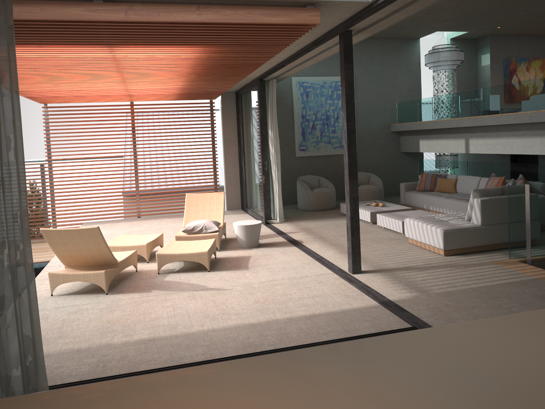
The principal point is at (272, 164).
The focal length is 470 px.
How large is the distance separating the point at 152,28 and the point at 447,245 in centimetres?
461

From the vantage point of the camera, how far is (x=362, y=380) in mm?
1497

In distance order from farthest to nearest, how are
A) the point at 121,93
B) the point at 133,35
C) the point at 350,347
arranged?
1. the point at 121,93
2. the point at 133,35
3. the point at 350,347

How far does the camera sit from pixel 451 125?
10260 millimetres

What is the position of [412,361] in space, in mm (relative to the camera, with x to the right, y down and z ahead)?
(479, 671, 1608)

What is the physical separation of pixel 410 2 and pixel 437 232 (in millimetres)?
3239

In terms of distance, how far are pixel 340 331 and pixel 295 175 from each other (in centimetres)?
819

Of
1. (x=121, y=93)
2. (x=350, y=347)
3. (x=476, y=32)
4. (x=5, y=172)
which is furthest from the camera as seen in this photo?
(x=476, y=32)

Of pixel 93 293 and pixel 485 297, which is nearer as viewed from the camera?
pixel 485 297

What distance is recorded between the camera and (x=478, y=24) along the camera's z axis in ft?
38.3

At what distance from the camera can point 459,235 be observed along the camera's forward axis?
20.8ft

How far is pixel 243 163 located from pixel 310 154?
78.0 inches

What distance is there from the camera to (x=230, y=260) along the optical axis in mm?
6819

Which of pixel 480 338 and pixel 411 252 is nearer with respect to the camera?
pixel 480 338

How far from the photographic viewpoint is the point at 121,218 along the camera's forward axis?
15220 millimetres

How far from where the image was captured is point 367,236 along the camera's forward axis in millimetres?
7908

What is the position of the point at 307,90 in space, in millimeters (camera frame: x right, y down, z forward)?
(904, -1922, 12191)

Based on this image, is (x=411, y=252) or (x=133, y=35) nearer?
(x=133, y=35)

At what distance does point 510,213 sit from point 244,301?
3627 millimetres

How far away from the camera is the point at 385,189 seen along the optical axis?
1290 centimetres

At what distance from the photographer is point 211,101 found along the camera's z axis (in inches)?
461

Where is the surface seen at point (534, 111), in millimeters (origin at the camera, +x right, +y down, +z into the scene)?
(4470, -911, 8020)

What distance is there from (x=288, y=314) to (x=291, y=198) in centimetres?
768
